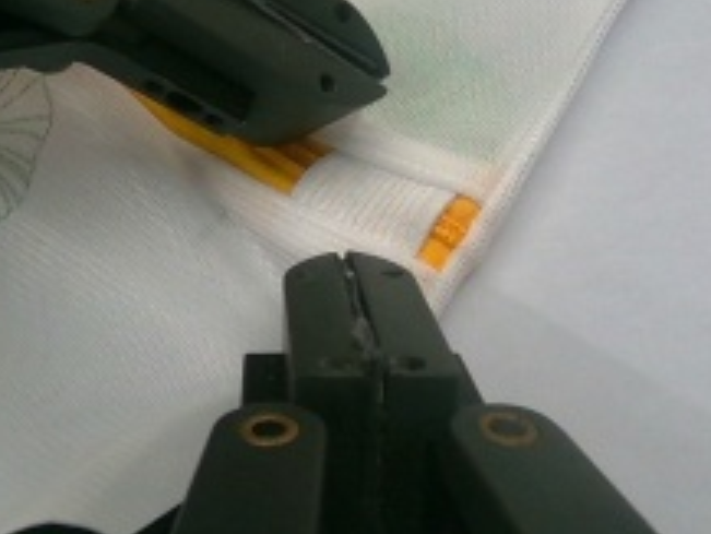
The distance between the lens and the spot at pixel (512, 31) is 12.9 cm.
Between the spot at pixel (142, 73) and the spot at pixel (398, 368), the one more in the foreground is the spot at pixel (398, 368).
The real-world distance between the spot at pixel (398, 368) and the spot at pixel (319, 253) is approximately 3.6 cm.
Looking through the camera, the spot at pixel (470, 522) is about 6.2 cm away.
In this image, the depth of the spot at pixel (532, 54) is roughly 12.7 cm.
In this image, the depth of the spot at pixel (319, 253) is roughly 10.5 cm.
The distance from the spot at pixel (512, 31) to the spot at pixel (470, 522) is 9.4 cm.
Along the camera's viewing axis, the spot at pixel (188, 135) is 12.8 cm out.
